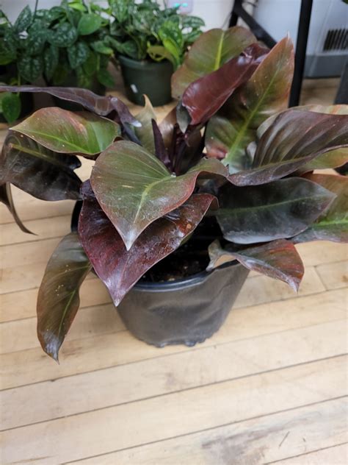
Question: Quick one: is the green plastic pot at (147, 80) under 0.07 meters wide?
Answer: Nope.

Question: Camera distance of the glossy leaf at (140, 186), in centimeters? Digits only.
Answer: 69.5

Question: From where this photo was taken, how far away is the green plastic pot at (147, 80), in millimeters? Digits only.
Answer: 1509

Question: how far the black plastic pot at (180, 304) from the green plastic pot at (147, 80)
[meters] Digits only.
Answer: 0.760

